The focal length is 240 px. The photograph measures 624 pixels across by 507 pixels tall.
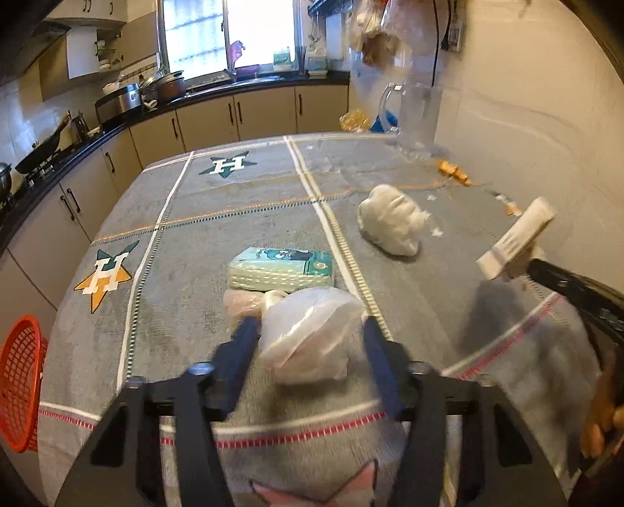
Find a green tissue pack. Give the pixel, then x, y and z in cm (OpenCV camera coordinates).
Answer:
(281, 267), at (-2.0, 0.6, 16.4)

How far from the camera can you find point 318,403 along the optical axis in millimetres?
132

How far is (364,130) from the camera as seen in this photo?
0.801 m

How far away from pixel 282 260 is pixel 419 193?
0.241 m

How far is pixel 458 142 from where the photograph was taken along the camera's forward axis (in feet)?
1.763

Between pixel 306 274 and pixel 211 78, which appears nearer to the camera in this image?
pixel 306 274

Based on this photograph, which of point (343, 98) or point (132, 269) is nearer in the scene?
point (132, 269)

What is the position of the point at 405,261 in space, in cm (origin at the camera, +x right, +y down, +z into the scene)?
(9.2, 0.2, 21.8)

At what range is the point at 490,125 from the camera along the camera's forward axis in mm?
398

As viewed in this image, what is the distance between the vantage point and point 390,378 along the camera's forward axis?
0.233 feet

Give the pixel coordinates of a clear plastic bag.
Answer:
(312, 339)

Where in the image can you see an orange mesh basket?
(20, 382)

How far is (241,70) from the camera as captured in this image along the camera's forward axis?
1323mm

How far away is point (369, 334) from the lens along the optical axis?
10.1 centimetres

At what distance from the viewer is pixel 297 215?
0.269 m

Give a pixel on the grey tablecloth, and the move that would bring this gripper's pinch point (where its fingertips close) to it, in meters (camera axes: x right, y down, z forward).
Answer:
(195, 242), offset (-0.124, -0.053, 0.109)

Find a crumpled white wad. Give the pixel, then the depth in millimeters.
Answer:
(390, 222), 200 millimeters

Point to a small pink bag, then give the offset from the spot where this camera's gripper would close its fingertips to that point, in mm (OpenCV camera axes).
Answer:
(244,302), offset (-43, -6, 21)

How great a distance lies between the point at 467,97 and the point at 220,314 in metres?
0.742

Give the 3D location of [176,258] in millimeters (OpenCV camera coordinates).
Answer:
(-140, -1, 223)

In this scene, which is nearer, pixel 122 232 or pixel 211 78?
pixel 122 232

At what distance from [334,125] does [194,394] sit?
62.74 inches

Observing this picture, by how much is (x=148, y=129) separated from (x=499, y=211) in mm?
1718
